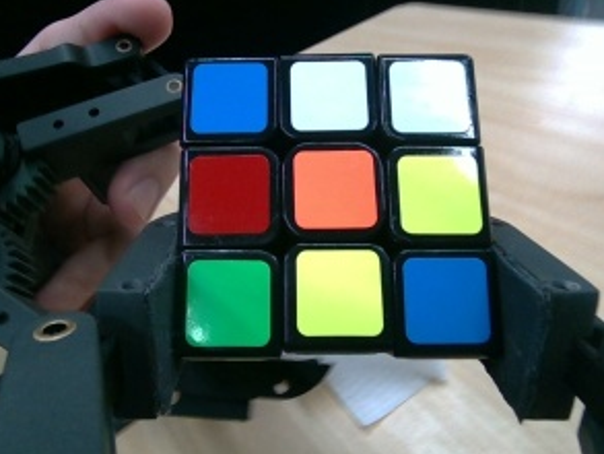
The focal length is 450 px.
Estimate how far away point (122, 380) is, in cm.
7.1
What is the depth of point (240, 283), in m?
0.08
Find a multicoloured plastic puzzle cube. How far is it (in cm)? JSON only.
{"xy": [334, 244], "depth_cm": 8.3}
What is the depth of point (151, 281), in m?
0.07
